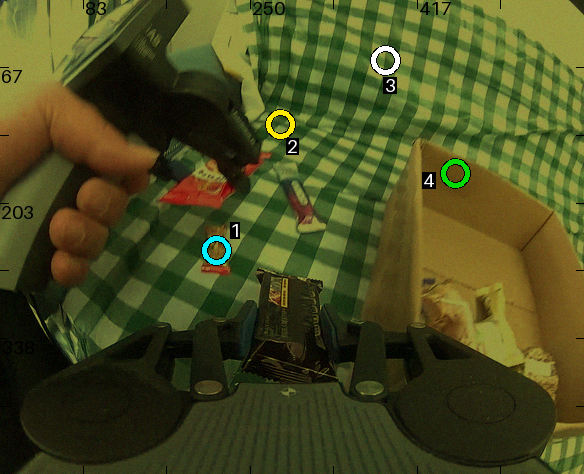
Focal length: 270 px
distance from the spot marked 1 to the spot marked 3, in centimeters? I get 51.6 cm.
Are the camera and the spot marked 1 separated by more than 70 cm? No.
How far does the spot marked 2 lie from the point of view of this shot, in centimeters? 53.4 cm.
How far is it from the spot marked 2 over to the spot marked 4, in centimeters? About 36.0 cm.
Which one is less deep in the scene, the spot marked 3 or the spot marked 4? I'd say the spot marked 4.
